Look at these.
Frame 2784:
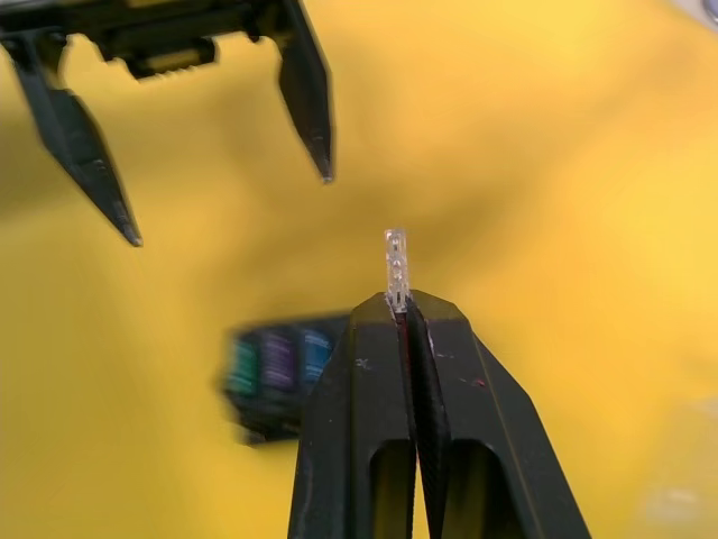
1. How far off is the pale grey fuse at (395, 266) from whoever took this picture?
99mm
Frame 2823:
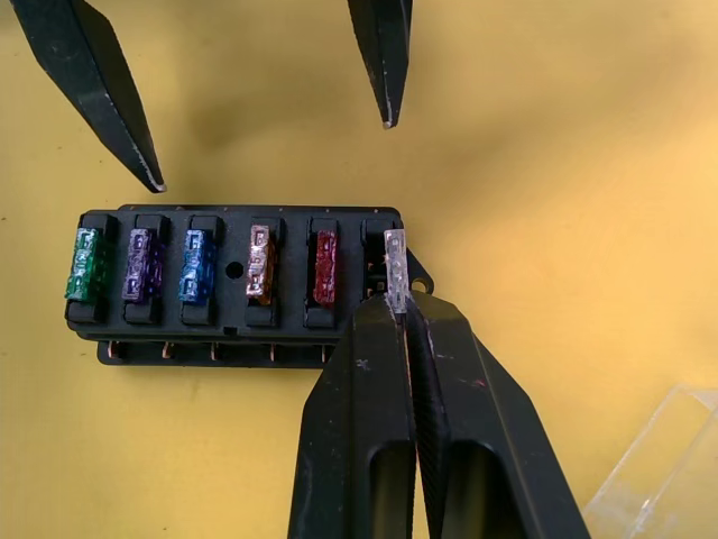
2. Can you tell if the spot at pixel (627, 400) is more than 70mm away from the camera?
Yes
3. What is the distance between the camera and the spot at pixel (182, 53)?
161mm
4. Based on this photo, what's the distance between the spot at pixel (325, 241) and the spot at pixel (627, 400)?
109mm
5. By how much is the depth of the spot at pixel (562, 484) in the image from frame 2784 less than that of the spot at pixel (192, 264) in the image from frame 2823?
56mm
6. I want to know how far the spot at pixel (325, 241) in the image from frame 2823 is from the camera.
116mm
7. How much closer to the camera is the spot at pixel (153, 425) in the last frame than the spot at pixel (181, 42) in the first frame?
22mm
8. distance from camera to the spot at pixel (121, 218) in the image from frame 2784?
138mm
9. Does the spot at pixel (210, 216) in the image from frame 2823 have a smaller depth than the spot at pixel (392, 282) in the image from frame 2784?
No
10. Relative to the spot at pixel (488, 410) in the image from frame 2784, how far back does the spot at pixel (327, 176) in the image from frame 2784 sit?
105mm
